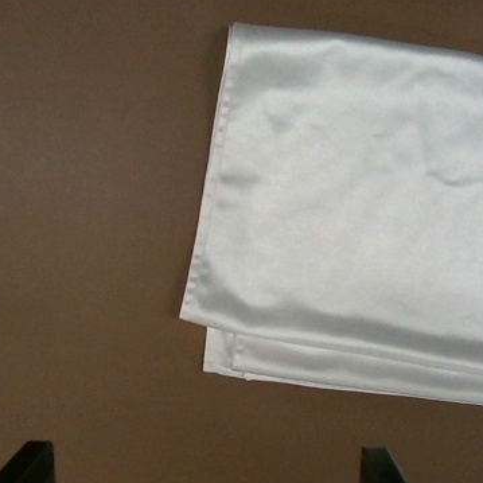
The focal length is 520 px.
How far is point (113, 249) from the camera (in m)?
0.545
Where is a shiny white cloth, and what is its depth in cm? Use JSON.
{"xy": [432, 224], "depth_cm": 54.7}
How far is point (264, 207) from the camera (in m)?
0.542
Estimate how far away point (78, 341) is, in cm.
55.2
